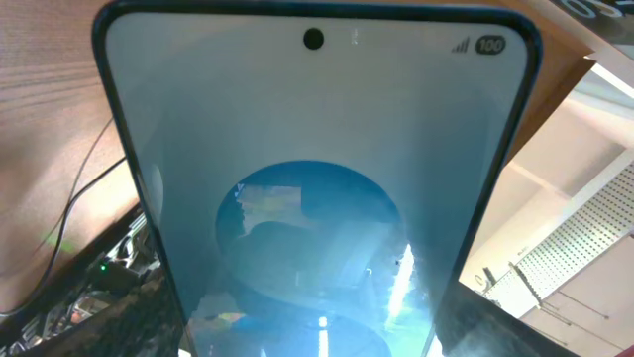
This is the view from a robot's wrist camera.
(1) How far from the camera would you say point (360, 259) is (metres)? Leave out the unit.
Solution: 0.078
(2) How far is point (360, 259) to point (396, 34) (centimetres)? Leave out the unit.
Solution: 5.0
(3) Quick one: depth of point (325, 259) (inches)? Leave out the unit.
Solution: 3.1
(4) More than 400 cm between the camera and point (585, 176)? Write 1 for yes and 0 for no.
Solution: 0
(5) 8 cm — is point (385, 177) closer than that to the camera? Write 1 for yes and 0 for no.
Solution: 1
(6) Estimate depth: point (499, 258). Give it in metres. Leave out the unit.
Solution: 2.567
